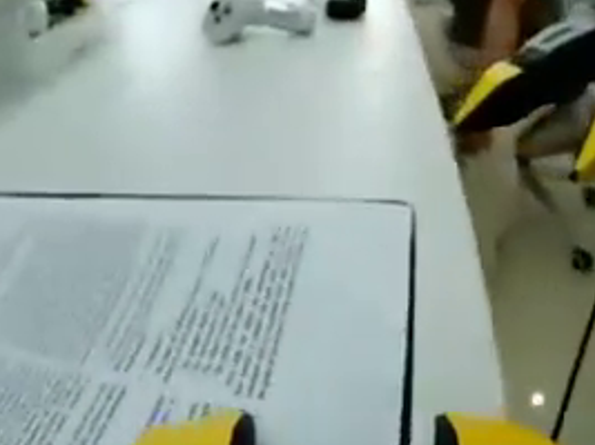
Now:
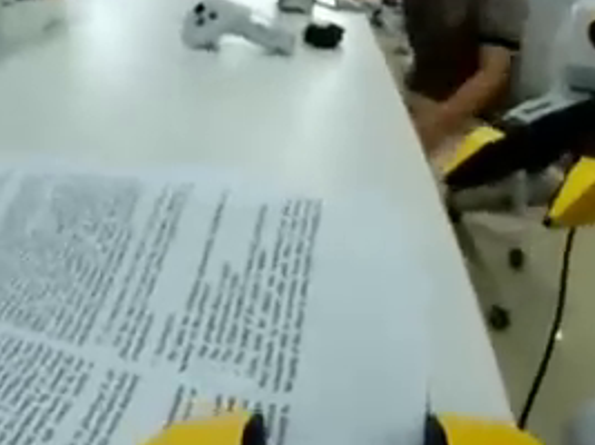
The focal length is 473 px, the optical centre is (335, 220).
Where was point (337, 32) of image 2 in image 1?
[360, 1]
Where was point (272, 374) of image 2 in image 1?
[248, 385]
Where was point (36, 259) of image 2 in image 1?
[50, 290]
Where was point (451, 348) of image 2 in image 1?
[448, 337]
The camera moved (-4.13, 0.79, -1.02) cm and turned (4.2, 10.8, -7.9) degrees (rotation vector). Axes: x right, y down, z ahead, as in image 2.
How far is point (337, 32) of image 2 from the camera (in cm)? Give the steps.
In image 1: (360, 1)
Lens distortion: too large to triangulate
Estimated depth ≈ 56.1 cm
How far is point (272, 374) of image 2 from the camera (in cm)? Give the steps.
In image 1: (248, 385)
Lens distortion: too large to triangulate
Estimated depth ≈ 13.8 cm
